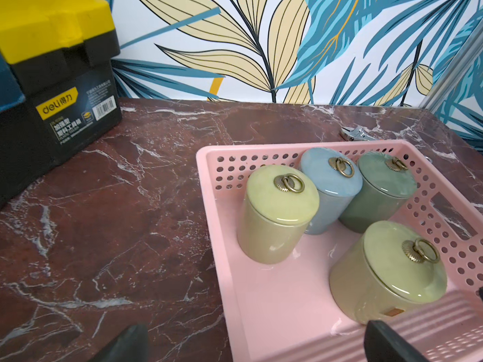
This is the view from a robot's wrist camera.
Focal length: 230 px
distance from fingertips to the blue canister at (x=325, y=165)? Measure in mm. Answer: approx. 215 millimetres
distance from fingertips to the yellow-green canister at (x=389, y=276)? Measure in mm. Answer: approx. 158 millimetres
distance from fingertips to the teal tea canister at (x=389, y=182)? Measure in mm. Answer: approx. 261 millimetres
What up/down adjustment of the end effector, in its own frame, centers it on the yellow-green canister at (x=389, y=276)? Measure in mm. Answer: 58 millimetres down
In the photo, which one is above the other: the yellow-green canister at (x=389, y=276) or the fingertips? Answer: the yellow-green canister at (x=389, y=276)
